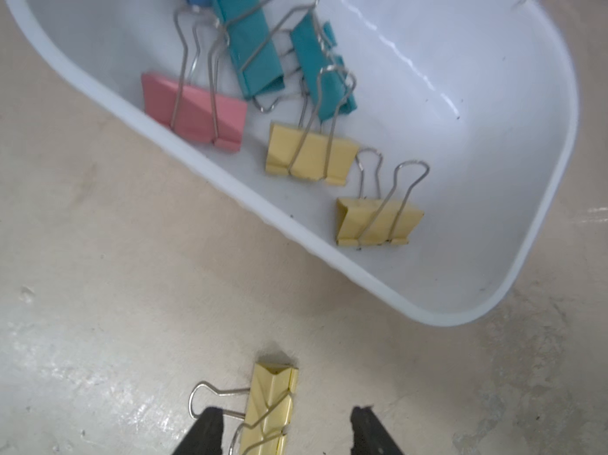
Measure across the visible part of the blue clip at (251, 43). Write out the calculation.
Real span: about 2.4 cm
Opposite edges: (229, 50), (270, 38)
Span in pixels = sqrt((270 - 229)^2 + (50 - 38)^2) = 43 px
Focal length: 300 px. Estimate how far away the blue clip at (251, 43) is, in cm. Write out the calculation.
Depth = focal length * real span / span in pixels = 300 * 2.4 / 43 = 16.7 cm
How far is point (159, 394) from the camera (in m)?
0.170
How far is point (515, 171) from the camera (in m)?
0.178
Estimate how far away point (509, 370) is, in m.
0.236
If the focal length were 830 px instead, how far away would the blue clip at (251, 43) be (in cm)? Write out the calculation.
Depth = focal length * real span / span in pixels = 830 * 2.4 / 43 = 46.3 cm
